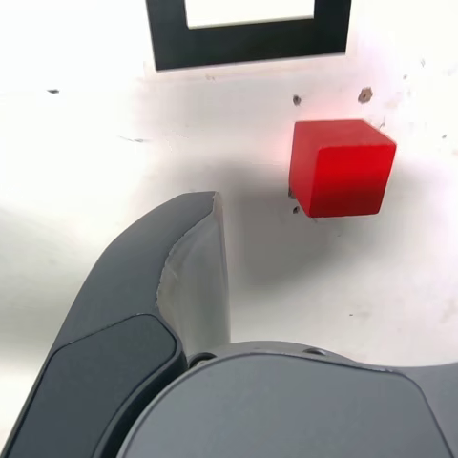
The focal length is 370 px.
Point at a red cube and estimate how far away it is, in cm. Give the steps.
Pixel: (341, 157)
Endpoints: (290, 168), (390, 168)
Span in the image = 390 - 290 = 100 px
Physical span ≈ 5.3 cm
Depth = focal length · physical span / span in the image = 370 · 5.3 / 100 = 19.6 cm
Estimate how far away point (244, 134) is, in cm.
20.9
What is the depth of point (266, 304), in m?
0.285
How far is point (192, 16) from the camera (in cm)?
17.4
